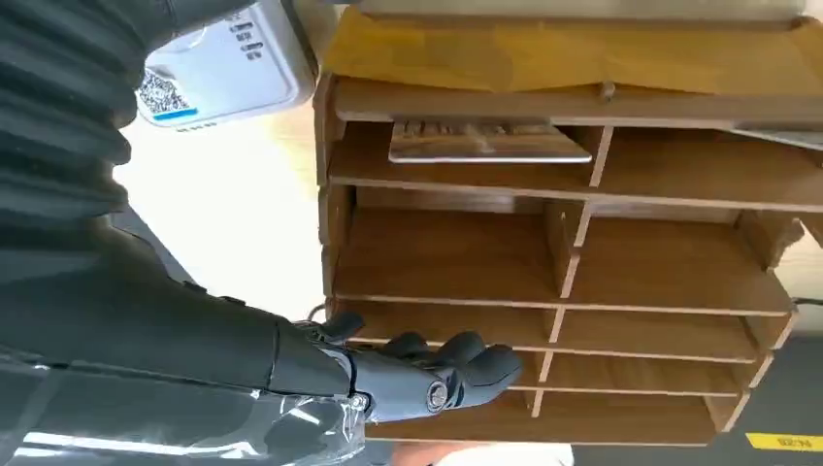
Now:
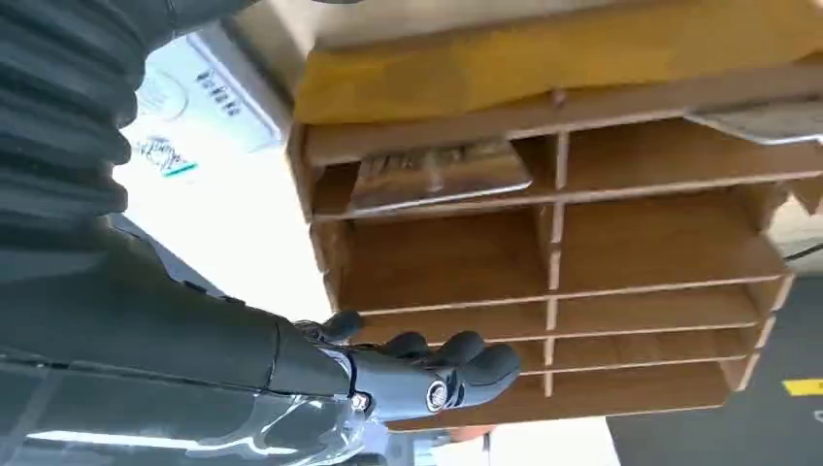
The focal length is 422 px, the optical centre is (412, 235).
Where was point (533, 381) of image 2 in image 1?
[520, 397]
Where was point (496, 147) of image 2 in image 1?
[542, 128]
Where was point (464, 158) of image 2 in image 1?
[510, 133]
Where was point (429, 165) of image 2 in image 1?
[472, 134]
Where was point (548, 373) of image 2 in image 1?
[540, 390]
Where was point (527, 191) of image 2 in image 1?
[559, 185]
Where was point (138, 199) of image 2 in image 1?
hidden
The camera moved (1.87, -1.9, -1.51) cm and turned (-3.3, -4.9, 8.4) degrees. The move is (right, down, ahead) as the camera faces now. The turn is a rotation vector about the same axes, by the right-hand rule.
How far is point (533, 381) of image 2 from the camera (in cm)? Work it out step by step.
Match in image 1: (520, 397)
Lens distortion: small
With the camera's turn undone = (520, 397) rotated by (3.3, 4.9, -8.4) degrees = (578, 354)
Disparity in x = 578 - 533 = 45 px
Pixels from centre = 578 - 412 = 166 px
Depth = (focal length * move right - pixels from centre * move ahead) / disparity = (422 * 1.87 - 166 * (-1.51)) / 45 = (789.14 - (-250.66)) / 45 = 1039.8 / 45 = 23.1 cm
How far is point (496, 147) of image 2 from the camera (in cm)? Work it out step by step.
Match in image 1: (542, 128)
Lens distortion: small
With the camera's turn undone = (542, 128) rotated by (3.3, 4.9, -8.4) degrees = (565, 77)
Disparity in y = 77 - 147 = -70 px
Pixels from centre = 77 - 235 = -158 px
Depth = (focal length * move down - pixels from centre * move ahead) / disparity = (422 * (-1.9) - (-158) * (-1.51)) / (-70) = (-801.8 - 238.58) / (-70) = -1040.38 / (-70) = 14.9 cm
